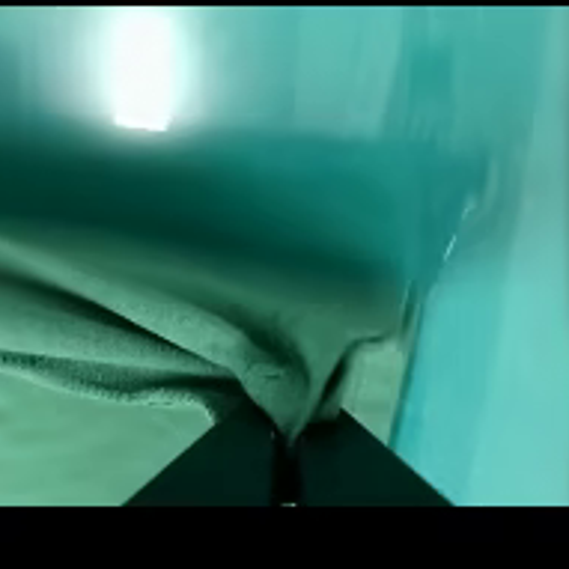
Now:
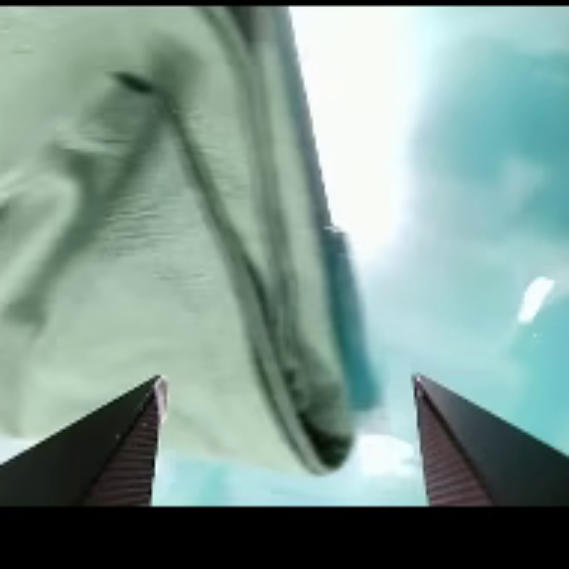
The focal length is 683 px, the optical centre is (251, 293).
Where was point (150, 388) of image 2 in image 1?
on the gripper
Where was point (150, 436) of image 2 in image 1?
on the gripper
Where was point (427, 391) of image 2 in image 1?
on the gripper
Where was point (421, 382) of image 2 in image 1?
on the gripper
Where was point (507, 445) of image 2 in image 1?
on the gripper
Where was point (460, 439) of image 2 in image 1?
on the gripper
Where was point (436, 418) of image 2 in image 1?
on the gripper
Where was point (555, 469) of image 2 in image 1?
on the gripper
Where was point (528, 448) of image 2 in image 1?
on the gripper
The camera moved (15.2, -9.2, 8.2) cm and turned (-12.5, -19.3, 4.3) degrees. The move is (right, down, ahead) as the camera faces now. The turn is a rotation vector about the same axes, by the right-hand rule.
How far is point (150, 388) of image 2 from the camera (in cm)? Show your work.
Match in image 1: it moves with the camera, so can't triangulate
Depth ≈ 15.8 cm
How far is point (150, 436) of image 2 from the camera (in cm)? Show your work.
Match in image 1: it moves with the camera, so can't triangulate
Depth ≈ 15.5 cm
